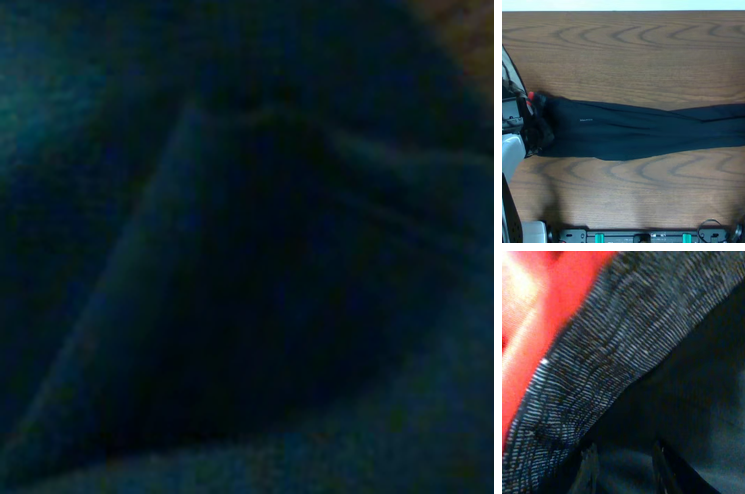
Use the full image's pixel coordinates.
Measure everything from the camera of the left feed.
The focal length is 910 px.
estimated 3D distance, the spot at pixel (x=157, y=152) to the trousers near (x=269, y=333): 0.024 m
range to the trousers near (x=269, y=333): 0.101 m
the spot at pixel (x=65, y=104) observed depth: 0.091 m
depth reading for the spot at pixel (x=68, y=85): 0.090 m
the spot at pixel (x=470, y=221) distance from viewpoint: 0.090 m
